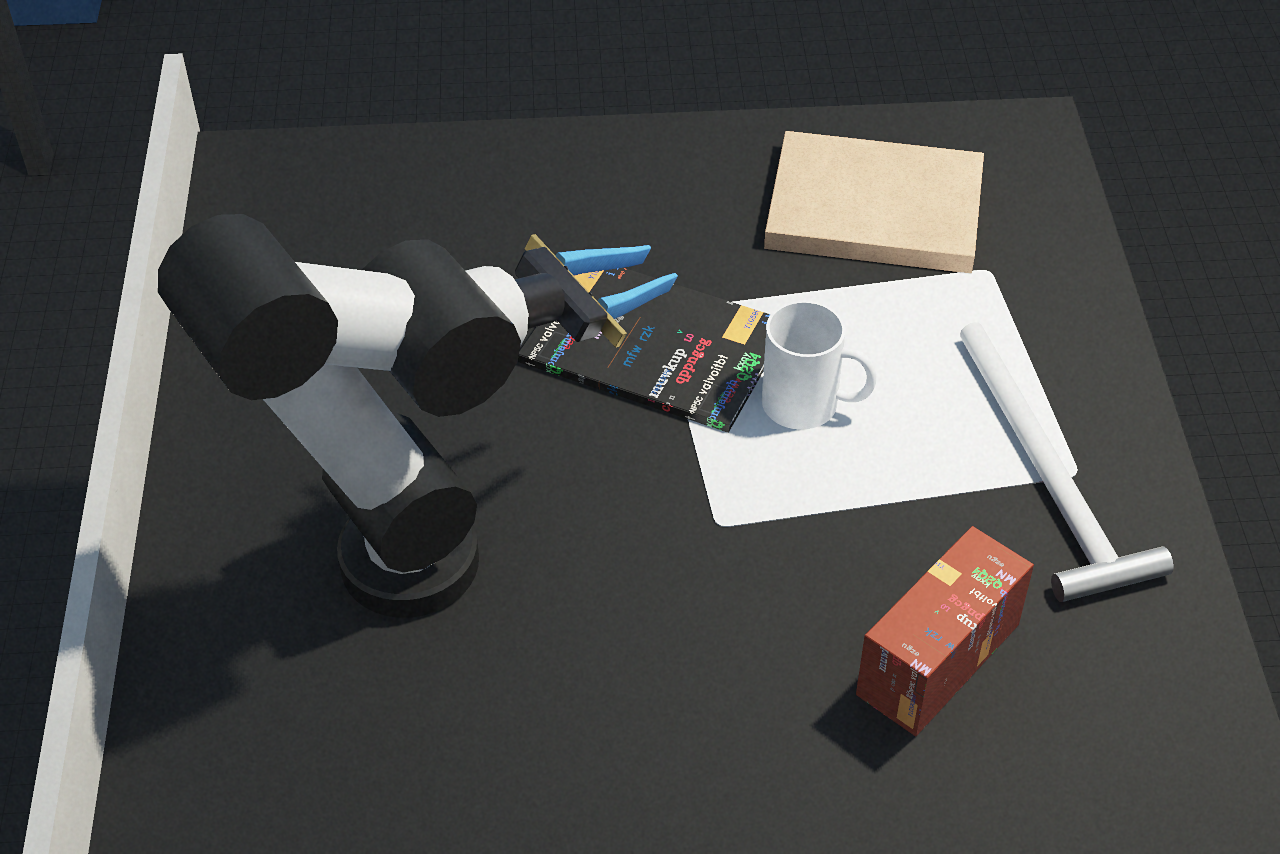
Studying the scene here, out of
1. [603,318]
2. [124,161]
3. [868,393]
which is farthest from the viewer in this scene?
[124,161]

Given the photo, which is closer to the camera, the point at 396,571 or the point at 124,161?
the point at 396,571

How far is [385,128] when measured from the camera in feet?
7.181

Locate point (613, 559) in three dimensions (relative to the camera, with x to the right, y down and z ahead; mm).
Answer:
(-25, 125, 1770)

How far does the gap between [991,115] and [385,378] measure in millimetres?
791

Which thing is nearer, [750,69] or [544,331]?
[544,331]

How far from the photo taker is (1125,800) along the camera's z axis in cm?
159.7

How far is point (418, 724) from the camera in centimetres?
165.0

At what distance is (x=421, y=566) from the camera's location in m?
1.686

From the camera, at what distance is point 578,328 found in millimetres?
1586

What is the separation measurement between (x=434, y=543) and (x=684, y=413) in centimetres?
32.8

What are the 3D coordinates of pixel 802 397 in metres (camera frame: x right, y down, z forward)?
(0.159, -0.029, 1.839)

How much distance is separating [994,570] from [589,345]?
0.510 meters

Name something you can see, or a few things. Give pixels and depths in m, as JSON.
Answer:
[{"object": "hammer", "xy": [1062, 488], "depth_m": 1.791}]

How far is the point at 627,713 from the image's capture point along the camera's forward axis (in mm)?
1657

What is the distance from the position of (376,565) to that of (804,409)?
44.8 centimetres

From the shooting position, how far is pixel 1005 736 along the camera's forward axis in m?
1.639

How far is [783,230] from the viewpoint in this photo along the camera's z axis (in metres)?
2.029
